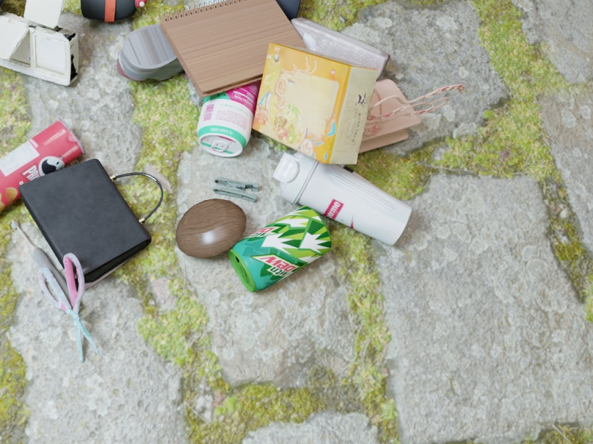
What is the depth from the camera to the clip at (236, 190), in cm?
110.8
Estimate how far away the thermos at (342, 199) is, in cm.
107.7
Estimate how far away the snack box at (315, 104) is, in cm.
103.2
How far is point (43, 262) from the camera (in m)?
1.026
